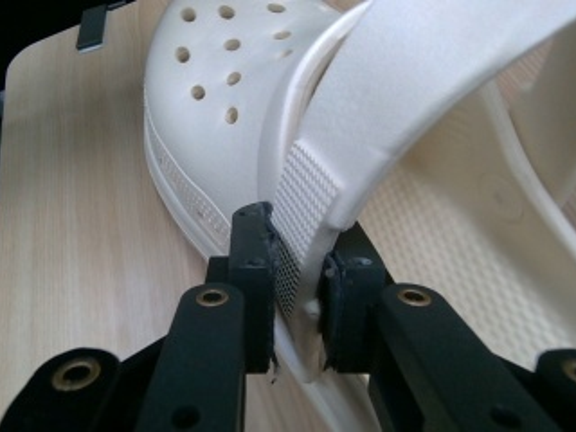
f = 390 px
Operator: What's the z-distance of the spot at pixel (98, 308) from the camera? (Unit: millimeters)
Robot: about 186 millimeters
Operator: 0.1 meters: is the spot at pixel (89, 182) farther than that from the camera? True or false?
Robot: true
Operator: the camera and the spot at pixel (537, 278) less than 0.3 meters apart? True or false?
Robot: true
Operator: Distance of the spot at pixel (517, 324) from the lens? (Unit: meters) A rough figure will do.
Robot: about 0.15 meters
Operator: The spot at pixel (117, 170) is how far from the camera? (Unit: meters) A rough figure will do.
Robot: about 0.22 meters
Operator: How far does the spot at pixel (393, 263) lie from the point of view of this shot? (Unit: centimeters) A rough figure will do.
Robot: about 17 centimeters
